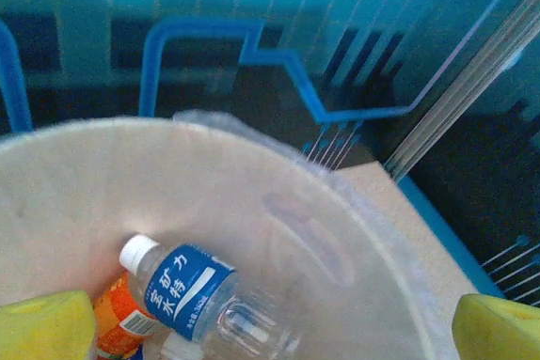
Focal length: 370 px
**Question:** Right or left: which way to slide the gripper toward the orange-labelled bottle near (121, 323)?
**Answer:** left

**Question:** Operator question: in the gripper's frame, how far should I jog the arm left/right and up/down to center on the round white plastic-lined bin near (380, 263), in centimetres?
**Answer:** right 6.6 cm, down 7.5 cm

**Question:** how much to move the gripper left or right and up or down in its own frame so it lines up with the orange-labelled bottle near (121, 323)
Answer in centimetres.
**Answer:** left 12.8 cm, down 17.9 cm

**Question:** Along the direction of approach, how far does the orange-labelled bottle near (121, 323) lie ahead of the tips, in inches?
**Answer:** approx. 5.9 in

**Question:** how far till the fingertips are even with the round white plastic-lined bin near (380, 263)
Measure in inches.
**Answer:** approx. 4.3 in

